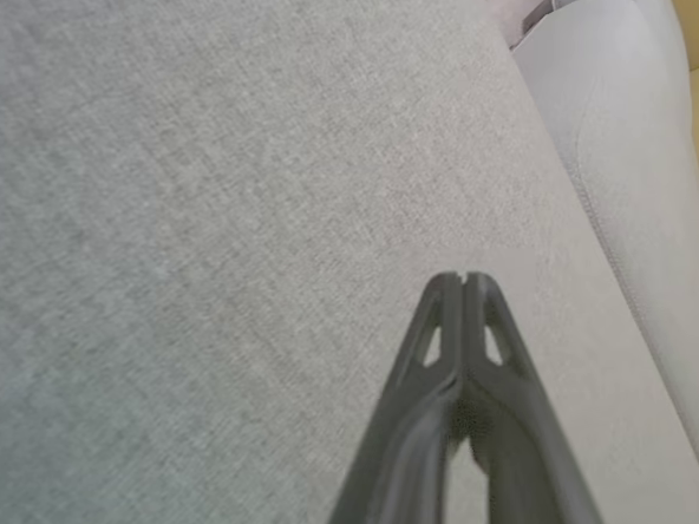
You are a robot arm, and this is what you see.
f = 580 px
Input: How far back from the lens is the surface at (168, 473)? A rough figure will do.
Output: It's 13 centimeters away.
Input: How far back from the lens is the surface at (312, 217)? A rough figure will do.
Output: It's 18 centimeters away.
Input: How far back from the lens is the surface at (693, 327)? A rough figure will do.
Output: It's 71 centimeters away.
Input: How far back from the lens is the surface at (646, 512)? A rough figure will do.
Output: It's 31 centimeters away.
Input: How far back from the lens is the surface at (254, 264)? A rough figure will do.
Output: It's 16 centimeters away.
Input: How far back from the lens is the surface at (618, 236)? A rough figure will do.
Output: It's 59 centimeters away.
